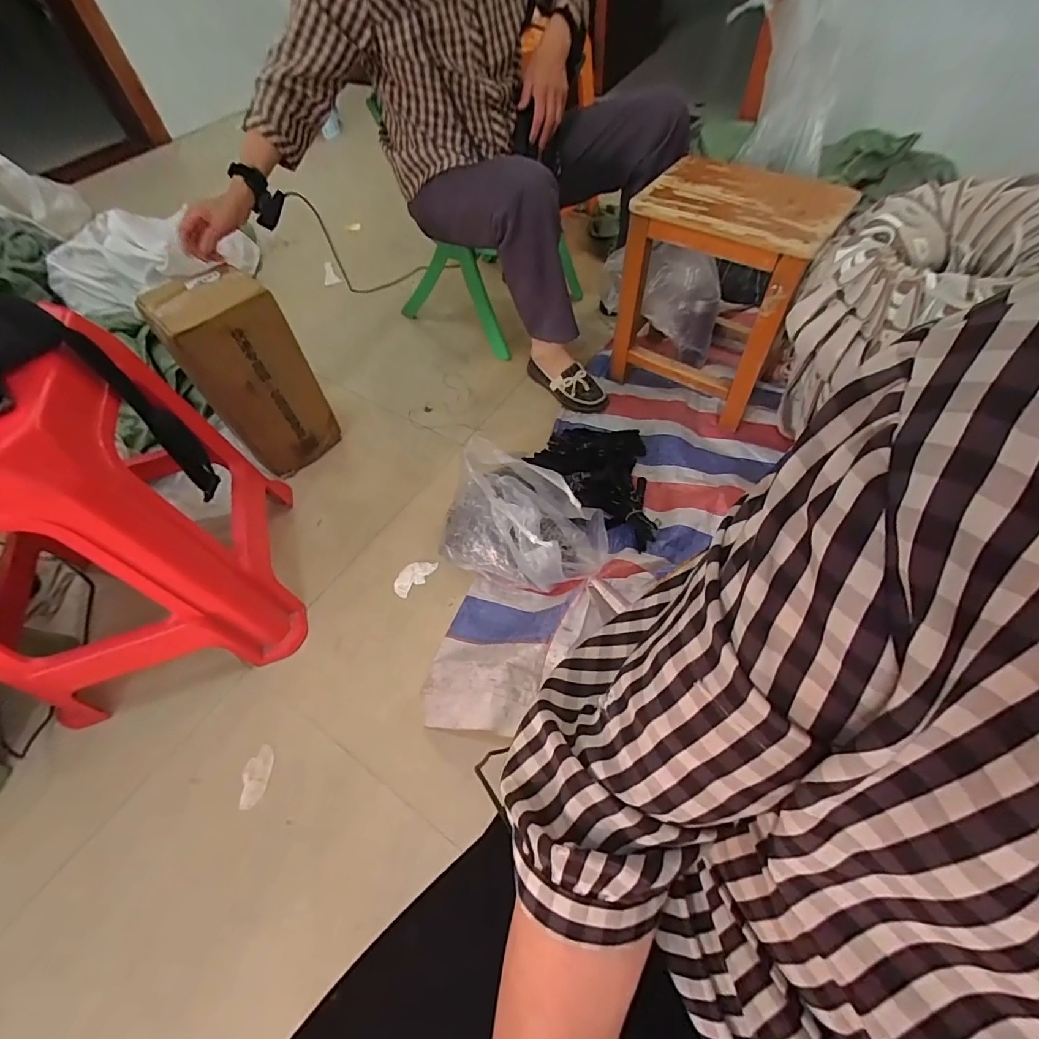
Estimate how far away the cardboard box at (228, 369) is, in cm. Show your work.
Edge pixels: (177, 279), (313, 462)
Physical size ~ 44.7 cm
Apparent size = sqrt((313 - 177)**2 + (462 - 279)**2) = 228 px
Focal length ~ 480 px
Depth = focal length * physical size / apparent size = 480 * 44.7 / 228 = 94.1 cm
